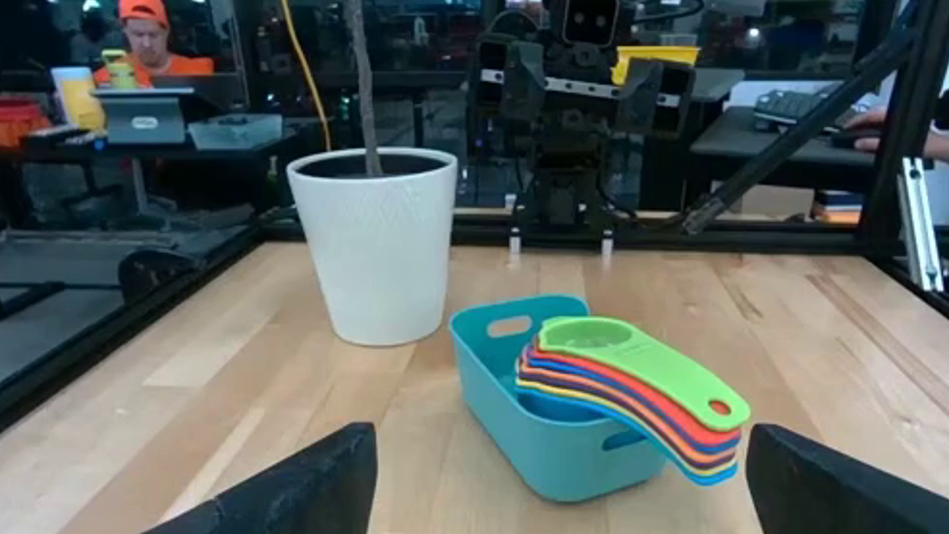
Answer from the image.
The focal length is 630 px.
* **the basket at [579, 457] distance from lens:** 32.3 cm
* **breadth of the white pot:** 10.8 cm
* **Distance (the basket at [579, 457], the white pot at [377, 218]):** 23.7 cm
